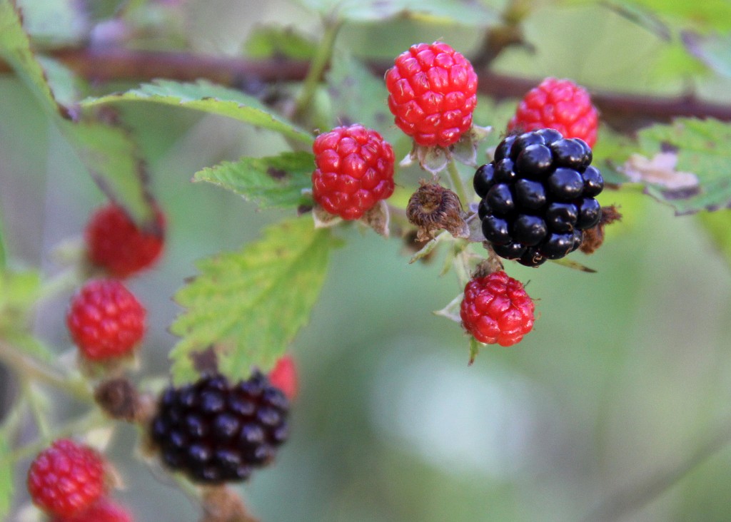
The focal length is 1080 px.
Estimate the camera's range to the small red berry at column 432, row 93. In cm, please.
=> approximately 13.8 cm
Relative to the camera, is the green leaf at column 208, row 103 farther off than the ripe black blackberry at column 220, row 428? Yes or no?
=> no
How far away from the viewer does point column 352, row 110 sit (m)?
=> approximately 0.170 m
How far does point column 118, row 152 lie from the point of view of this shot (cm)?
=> approximately 17.6 cm
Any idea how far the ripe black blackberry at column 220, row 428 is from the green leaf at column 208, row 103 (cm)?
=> approximately 5.4 cm
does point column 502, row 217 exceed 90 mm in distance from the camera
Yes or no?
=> yes
